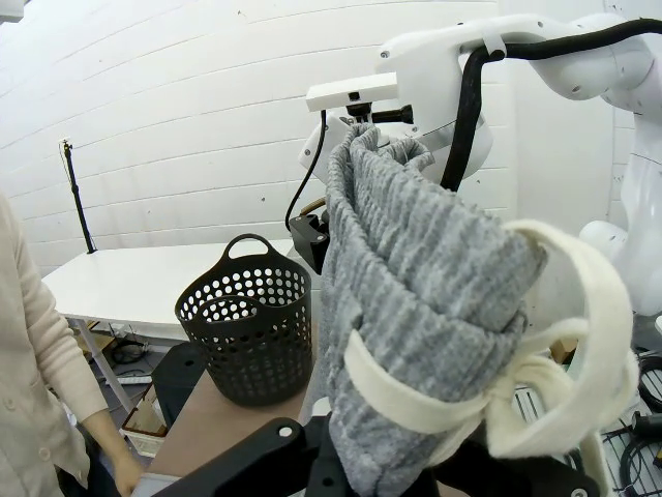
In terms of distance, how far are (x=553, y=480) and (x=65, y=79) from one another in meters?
2.409

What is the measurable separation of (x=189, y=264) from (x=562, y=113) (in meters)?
1.666

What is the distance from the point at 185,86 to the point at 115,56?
0.488m

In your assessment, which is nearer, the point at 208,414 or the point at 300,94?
the point at 208,414

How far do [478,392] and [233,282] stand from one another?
2.345 ft

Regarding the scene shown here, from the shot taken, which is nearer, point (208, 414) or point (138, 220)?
point (208, 414)

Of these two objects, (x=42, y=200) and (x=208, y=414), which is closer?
(x=208, y=414)

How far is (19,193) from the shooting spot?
75.15 inches

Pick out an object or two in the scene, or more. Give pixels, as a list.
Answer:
- white drawstring (538, 384)
- ribbed waistband (414, 260)

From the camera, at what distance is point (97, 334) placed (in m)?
2.155

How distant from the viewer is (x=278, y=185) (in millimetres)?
1664

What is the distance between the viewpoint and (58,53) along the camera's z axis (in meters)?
1.522

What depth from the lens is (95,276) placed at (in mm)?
1259

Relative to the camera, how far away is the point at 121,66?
1.542 metres

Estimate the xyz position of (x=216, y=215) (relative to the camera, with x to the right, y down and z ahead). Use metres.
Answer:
(-0.546, -0.182, 1.761)

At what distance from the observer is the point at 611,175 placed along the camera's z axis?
140.1 cm

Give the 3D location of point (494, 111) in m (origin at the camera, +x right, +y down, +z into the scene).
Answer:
(0.709, -0.605, 1.407)

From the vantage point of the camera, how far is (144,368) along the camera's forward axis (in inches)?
78.24
